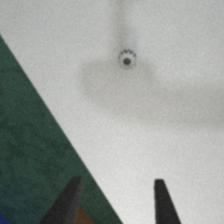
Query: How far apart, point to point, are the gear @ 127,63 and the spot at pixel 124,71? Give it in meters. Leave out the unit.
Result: 0.024
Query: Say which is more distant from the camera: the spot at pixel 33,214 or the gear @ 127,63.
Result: spot at pixel 33,214
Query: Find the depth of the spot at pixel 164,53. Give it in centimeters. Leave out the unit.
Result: 34.2
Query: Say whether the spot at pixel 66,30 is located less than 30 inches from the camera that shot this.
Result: Yes
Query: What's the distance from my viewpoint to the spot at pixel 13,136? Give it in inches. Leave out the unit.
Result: 61.9
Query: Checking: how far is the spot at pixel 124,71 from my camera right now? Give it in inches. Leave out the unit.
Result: 14.4
